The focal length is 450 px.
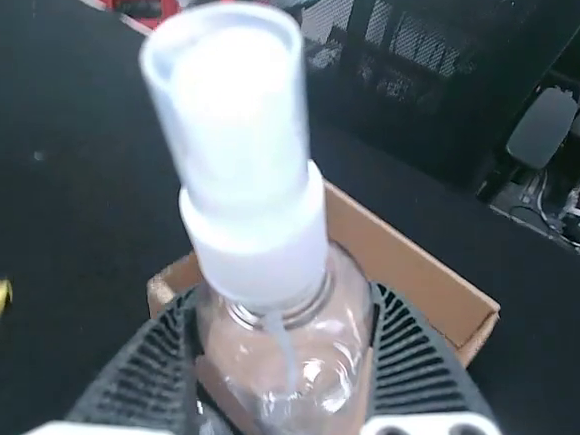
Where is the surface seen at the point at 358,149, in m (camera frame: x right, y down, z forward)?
(0.068, -0.067, 0.450)

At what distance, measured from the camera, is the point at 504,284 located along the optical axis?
360mm

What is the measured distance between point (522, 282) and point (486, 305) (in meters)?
0.096

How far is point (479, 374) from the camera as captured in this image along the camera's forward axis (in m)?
0.304

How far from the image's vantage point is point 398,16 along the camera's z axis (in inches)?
22.57

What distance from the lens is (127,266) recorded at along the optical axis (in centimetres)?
31.7

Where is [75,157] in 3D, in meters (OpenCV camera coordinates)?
(-0.179, -0.050, 0.383)

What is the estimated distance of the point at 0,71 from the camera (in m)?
0.454

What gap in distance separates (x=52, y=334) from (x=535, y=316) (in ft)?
1.102

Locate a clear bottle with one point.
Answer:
(280, 367)

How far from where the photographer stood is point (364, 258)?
0.349 metres

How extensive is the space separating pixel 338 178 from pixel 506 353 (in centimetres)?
19.6

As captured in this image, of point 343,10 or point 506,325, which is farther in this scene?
point 343,10

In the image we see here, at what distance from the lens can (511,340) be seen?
1.069 feet

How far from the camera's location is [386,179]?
426 millimetres

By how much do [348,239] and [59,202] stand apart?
221 millimetres

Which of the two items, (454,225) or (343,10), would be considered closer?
(454,225)

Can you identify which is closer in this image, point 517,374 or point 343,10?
point 517,374
